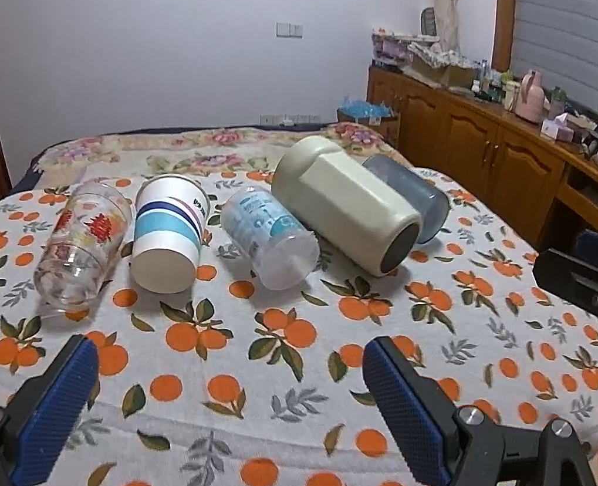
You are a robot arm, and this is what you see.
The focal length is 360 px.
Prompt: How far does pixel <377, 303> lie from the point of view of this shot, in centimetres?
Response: Around 30.0 centimetres.

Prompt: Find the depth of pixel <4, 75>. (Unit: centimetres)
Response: I'd estimate 144.7 centimetres.

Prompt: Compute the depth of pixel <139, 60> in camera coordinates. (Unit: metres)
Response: 1.772 metres.

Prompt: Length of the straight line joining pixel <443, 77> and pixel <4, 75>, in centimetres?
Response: 253.8 centimetres or so.

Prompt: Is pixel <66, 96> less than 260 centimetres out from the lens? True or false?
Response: true

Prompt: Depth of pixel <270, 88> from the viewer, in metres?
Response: 2.168 metres, roughly.

